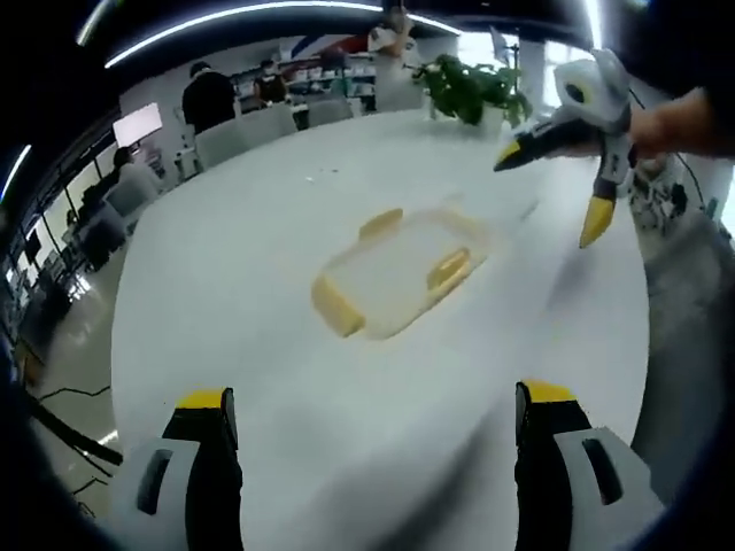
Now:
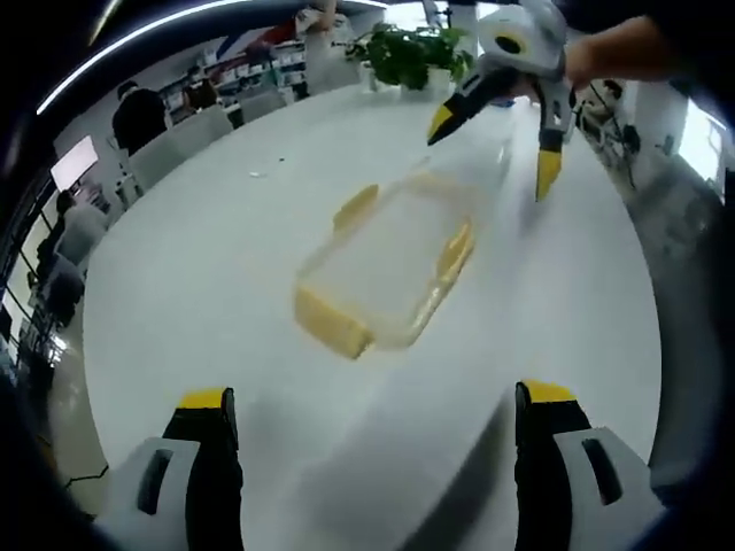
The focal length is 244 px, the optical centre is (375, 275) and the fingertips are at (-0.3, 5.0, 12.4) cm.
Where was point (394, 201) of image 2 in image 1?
[416, 225]
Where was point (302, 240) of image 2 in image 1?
[334, 242]
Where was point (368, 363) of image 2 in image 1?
[354, 343]
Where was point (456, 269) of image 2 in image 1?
[446, 288]
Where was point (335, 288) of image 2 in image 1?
[348, 284]
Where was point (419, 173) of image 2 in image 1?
[448, 205]
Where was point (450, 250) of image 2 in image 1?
[441, 271]
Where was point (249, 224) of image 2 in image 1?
[295, 220]
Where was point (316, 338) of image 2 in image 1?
[322, 317]
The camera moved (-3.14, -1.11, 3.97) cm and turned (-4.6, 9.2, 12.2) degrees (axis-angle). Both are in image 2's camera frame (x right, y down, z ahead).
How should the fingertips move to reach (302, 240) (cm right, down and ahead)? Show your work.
Match in image 1: (334, 242)
Lens distortion: too large to triangulate
Estimated depth ≈ 23.1 cm
Right of the camera ≈ -7.1 cm
Down from the camera ≈ -3.4 cm
Offset = (right, down, depth) - fingertips = (-7.1, -3.4, 23.1) - (-0.3, 5.0, 12.4) = (-6.8, -8.4, 10.7) cm
Between the fingers? no
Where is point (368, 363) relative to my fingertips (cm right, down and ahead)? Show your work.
Match in image 1: (354, 343)
Lens distortion: small
With the camera's turn undone = (354, 343) rotated by (4.6, -9.2, -12.2) degrees = (328, 331)
Disparity in x = 328 - 368 = -40 px
Pixels from centre = 328 - 375 = -47 px
Depth = (focal length × move right - pixels from centre × move ahead) / disparity = (244 × (-3.14) - (-47) × 3.97) / (-40) = (-766.16 - (-186.59)) / (-40) = -579.57 / (-40) = 14.5 cm
Right of the camera ≈ -0.4 cm
Down from the camera ≈ 5.5 cm
Offset = (right, down, depth) - fingertips = (-0.4, 5.5, 14.5) - (-0.3, 5.0, 12.4) = (-0.1, 0.5, 2.1) cm
Between the fingers? no
